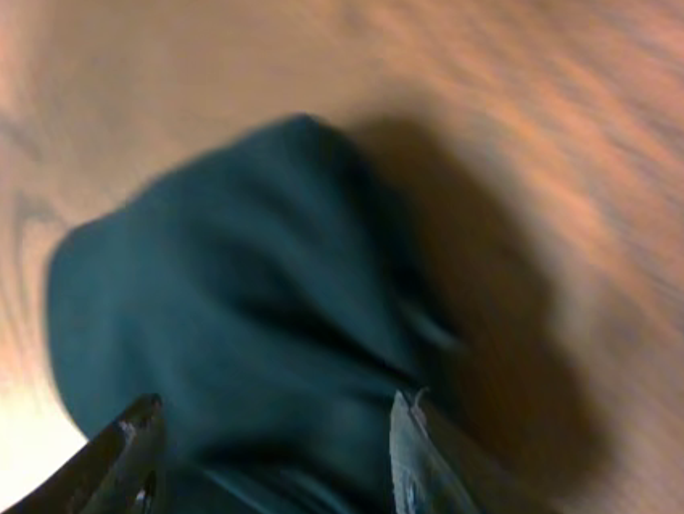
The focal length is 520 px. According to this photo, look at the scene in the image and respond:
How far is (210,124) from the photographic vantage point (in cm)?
26.3

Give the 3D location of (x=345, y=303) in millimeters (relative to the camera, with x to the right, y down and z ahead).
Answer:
(1, 16, 180)

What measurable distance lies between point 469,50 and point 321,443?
0.162 meters

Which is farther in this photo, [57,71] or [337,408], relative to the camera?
[57,71]

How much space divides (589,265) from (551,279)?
13mm

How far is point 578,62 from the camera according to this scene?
0.200 meters

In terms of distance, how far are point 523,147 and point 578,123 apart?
0.019 m

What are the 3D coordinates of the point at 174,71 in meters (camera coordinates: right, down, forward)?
(-0.092, -0.102, 0.276)

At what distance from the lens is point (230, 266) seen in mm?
195

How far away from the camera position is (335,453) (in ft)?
0.581

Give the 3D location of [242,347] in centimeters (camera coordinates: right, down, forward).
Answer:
(-3.7, 3.3, 18.9)

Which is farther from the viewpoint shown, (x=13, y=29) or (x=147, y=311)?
(x=13, y=29)

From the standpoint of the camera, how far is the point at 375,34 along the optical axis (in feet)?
0.763

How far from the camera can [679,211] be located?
0.606ft

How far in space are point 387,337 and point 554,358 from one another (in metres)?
0.063

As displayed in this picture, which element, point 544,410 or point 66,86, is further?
point 66,86

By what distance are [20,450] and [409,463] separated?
305 mm

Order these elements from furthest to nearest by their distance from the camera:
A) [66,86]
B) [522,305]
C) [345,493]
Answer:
[66,86], [522,305], [345,493]

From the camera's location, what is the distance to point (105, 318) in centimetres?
22.3

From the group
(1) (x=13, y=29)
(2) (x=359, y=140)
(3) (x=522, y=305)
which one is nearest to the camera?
(3) (x=522, y=305)

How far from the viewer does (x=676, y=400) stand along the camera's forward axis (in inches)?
7.08

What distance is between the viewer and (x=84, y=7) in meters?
0.312

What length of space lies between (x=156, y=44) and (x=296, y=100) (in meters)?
0.104
